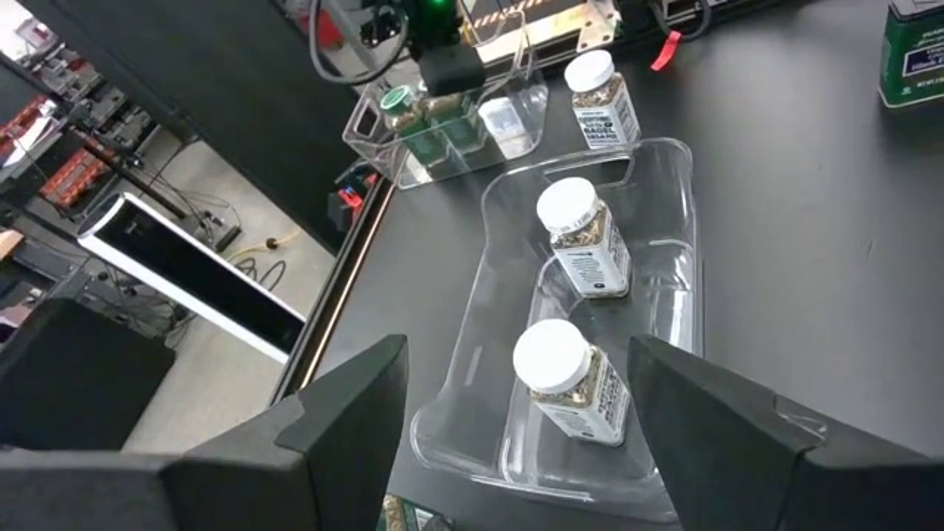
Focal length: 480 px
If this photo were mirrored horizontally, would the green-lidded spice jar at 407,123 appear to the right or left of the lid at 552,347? Right
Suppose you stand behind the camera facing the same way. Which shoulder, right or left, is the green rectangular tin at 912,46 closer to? Right
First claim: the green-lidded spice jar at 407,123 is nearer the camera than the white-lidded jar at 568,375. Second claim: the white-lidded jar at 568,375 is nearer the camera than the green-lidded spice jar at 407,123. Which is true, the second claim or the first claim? The second claim
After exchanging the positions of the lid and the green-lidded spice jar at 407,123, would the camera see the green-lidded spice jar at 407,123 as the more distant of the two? No
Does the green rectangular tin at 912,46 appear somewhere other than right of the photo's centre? No
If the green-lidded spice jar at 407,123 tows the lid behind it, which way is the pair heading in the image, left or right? Left
